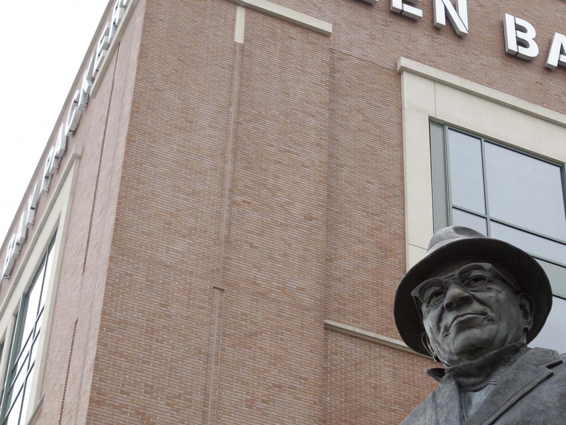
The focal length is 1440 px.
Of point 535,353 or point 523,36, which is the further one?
point 523,36

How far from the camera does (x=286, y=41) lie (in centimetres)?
2215

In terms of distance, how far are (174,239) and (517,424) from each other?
13518 millimetres

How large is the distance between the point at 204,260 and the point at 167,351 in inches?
61.8

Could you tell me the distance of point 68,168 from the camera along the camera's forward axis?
2443cm

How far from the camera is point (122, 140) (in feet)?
65.4

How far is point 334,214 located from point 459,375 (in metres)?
14.6

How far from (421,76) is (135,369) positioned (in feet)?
26.9

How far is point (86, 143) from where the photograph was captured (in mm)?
23608

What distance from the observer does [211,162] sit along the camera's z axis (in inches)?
780

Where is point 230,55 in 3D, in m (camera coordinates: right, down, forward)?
(-0.77, -2.31, 21.36)

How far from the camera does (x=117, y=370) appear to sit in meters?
17.1

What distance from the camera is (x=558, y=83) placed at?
24606 mm

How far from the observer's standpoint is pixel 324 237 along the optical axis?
1984cm

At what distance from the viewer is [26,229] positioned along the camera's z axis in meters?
27.8

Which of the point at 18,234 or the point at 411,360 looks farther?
the point at 18,234

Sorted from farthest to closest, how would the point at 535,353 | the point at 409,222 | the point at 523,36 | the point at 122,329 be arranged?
1. the point at 523,36
2. the point at 409,222
3. the point at 122,329
4. the point at 535,353

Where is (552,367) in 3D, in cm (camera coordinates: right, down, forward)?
(107, 62, 570)

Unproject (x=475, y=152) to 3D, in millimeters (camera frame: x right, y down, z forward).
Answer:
(3019, -938, 22591)

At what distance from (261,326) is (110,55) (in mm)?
6792

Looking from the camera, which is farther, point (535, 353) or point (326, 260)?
point (326, 260)

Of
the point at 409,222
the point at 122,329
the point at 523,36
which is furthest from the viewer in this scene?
the point at 523,36

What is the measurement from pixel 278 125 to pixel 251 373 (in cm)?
446
